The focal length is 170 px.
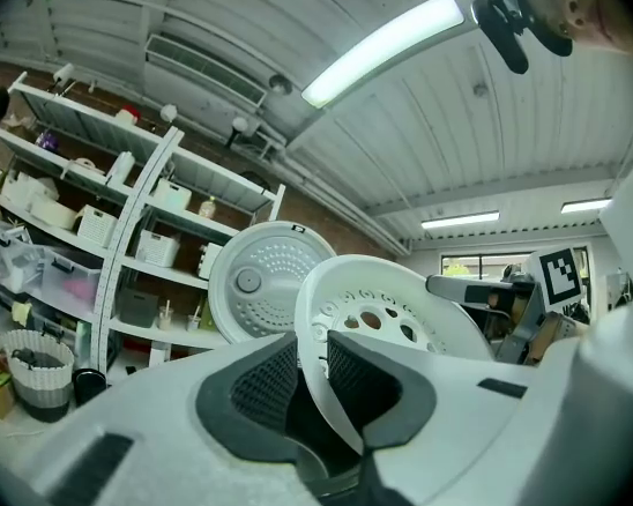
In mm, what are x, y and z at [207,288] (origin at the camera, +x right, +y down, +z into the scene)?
(-749, 249, 1077)

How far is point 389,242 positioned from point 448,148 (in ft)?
7.582

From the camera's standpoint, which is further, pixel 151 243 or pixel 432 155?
pixel 432 155

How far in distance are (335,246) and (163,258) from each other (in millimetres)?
2393

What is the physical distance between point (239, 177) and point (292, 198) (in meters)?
1.182

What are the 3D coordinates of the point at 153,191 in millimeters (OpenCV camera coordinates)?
(-1122, -420, 890)

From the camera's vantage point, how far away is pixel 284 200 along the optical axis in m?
2.284

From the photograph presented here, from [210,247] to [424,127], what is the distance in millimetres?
2255

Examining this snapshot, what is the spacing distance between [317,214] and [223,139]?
1642 mm

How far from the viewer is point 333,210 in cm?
278.8

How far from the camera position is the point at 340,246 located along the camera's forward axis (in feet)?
9.852

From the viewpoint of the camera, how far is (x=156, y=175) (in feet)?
2.783

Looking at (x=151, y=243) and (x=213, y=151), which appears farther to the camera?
(x=213, y=151)

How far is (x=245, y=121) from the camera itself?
1306 mm

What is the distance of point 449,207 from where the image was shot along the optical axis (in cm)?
256.9

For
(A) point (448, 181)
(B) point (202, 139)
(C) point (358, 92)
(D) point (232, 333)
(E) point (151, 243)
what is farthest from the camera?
(A) point (448, 181)

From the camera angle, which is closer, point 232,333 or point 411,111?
point 232,333

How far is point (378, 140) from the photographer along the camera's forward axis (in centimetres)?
173.1

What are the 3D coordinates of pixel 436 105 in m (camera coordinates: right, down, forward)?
(1.109, -1.331, 1.125)

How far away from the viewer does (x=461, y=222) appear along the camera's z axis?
2240 millimetres

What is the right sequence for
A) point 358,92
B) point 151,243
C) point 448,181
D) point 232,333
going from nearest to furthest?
point 232,333
point 151,243
point 358,92
point 448,181

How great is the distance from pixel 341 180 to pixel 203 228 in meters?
2.149

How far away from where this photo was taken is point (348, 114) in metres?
1.490
